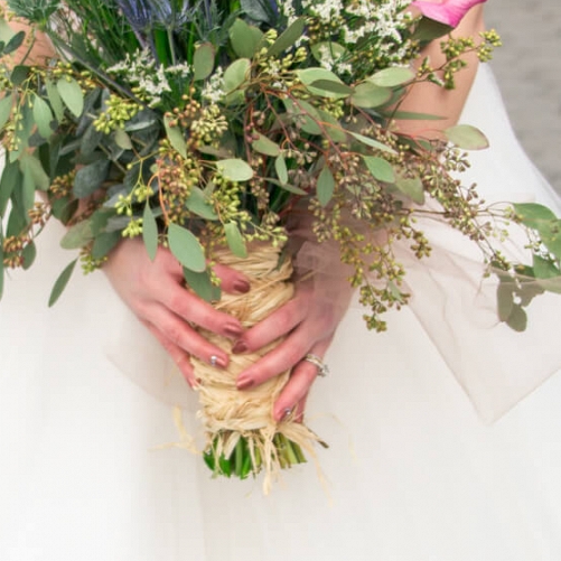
Q1. I want to know how far the raffia wrap is from the camera. In meters, please.
A1. 1.17 m

Q2. Can you estimate how long the raffia wrap is? In meters, please.
A2. 0.18 m

Q3. The raffia wrap width? In meters, please.
A3. 0.07 m

